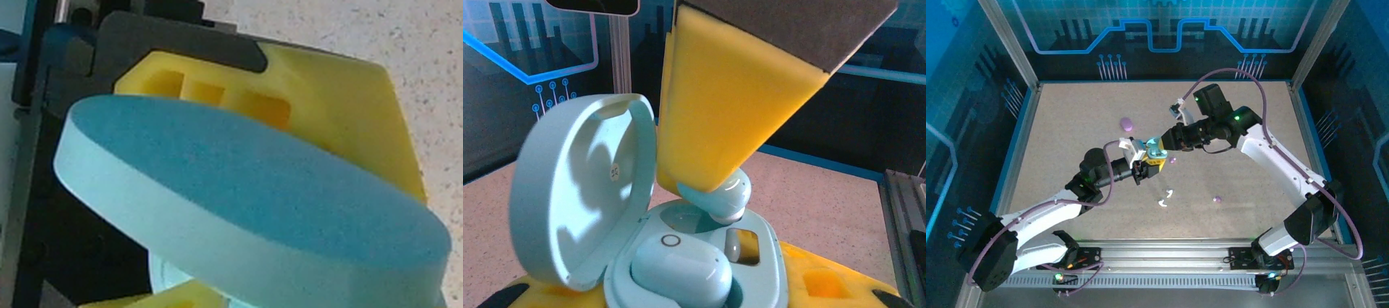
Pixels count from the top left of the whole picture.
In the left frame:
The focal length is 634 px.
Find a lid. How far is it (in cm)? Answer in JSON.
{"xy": [250, 213], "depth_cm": 7.2}
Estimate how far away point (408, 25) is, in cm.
41.2
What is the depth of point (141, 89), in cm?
12.6
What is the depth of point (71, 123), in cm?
8.8
